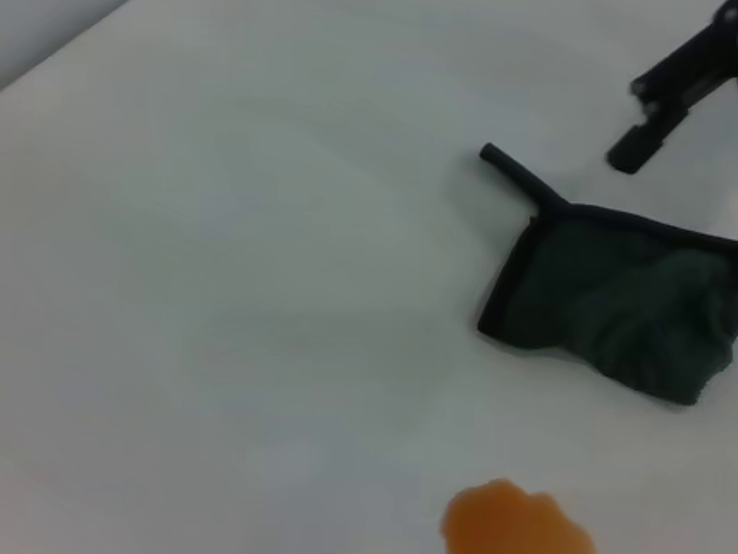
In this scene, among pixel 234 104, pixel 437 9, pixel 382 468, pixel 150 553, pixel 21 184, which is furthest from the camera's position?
pixel 437 9

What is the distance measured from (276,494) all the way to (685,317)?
196 millimetres

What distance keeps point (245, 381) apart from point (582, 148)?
0.786 feet

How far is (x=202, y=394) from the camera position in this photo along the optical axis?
407mm

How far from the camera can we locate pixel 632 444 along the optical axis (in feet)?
1.420

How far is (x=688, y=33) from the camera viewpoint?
2.133 feet

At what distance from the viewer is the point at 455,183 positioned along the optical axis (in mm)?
520

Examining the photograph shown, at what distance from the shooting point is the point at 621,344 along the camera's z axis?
44.9 centimetres

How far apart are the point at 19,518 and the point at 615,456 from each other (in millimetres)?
230

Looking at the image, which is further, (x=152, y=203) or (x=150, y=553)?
(x=152, y=203)

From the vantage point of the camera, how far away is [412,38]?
1.951 feet

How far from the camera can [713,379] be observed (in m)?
0.466

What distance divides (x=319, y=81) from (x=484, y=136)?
0.091 meters

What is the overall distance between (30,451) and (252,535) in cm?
8.7

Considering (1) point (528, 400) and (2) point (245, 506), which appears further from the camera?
(1) point (528, 400)

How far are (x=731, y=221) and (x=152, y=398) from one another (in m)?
0.307

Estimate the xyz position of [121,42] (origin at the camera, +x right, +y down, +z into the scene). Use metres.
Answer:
(-0.130, -0.123, 0.544)

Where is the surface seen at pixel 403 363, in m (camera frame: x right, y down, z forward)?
(0.014, 0.036, 0.437)

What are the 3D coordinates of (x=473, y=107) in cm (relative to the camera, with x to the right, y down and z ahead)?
(5.6, -9.0, 56.4)

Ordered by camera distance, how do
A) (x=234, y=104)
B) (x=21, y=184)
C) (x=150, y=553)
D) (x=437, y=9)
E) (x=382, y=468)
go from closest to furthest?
(x=150, y=553)
(x=382, y=468)
(x=21, y=184)
(x=234, y=104)
(x=437, y=9)

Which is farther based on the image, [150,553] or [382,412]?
[382,412]

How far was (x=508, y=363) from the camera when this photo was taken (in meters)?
0.448

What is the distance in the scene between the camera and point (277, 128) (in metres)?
0.523
